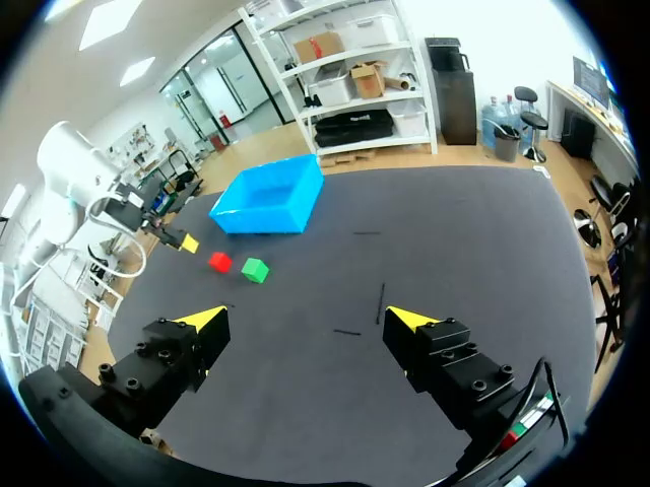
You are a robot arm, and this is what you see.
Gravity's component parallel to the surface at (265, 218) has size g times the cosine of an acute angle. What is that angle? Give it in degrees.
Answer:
1
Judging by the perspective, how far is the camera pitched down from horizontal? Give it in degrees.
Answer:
47
